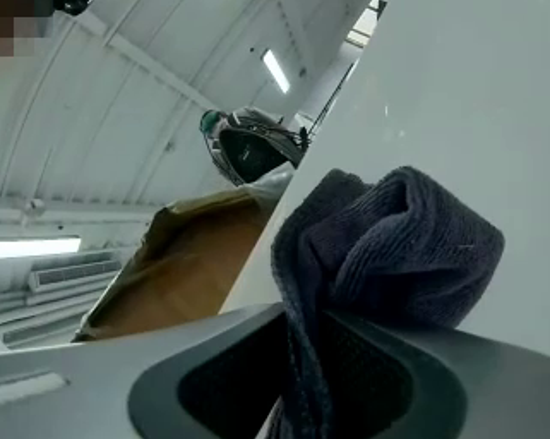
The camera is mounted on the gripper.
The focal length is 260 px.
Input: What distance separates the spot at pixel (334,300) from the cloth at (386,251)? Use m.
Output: As the crow flies, the spot at pixel (334,300) to the cloth at (386,251) is 0.03 metres.
